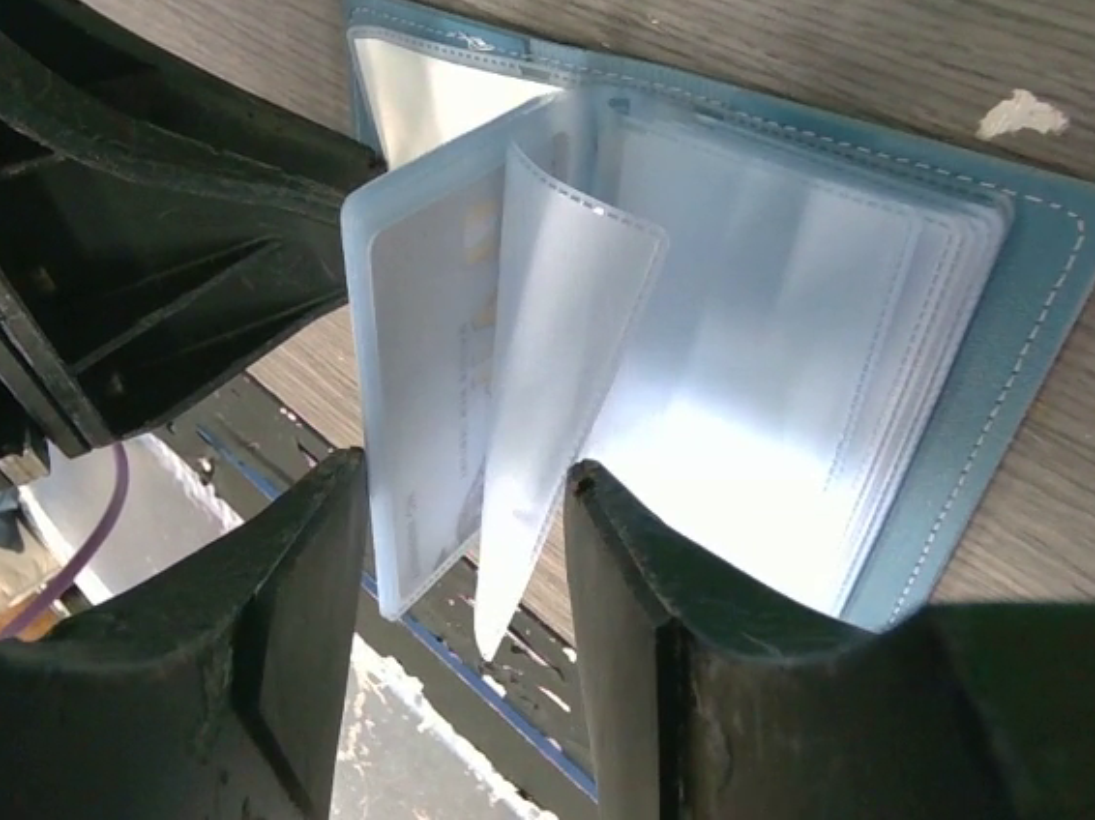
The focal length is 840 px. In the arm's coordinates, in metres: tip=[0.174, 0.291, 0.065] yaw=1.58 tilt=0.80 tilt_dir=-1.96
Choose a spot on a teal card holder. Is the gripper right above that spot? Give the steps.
Teal card holder: pixel (1032, 337)
Where the gripper would land: (512, 433)
Offset right in the image ≈ 0.067 m
Offset up in the image ≈ 0.033 m
Image right, in the arm's axes = (cos(yaw), sin(yaw)) = (cos(1.58), sin(1.58)) = (-0.009, 1.000)
Image up, in the arm's axes = (-sin(yaw), cos(yaw)) = (-1.000, -0.009)
Move = offset right × image right + offset up × image up = 0.067 × (-0.009, 1.000) + 0.033 × (-1.000, -0.009) = (-0.034, 0.067) m
Goal = tip + move = (0.174, 0.291) + (-0.034, 0.067) = (0.140, 0.358) m
Distance to move = √((-0.034)² + 0.067²) = 0.075 m
Lined up (within 0.02 m)? 0.075 ≥ 0.02, so no
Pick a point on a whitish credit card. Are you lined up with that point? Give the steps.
Whitish credit card: pixel (434, 358)
Where the gripper would land: (512, 433)
Offset right in the image ≈ -0.006 m
Offset up in the image ≈ 0.021 m
Image right, in the arm's axes = (cos(yaw), sin(yaw)) = (cos(1.58), sin(1.58)) = (-0.009, 1.000)
Image up, in the arm's axes = (-sin(yaw), cos(yaw)) = (-1.000, -0.009)
Move = offset right × image right + offset up × image up = -0.006 × (-0.009, 1.000) + 0.021 × (-1.000, -0.009) = (-0.021, -0.006) m
Goal = tip + move = (0.174, 0.291) + (-0.021, -0.006) = (0.153, 0.285) m
Distance to move = √((-0.021)² + (-0.006)²) = 0.022 m
Lined up (within 0.02 m)? 0.022 ≥ 0.02, so no
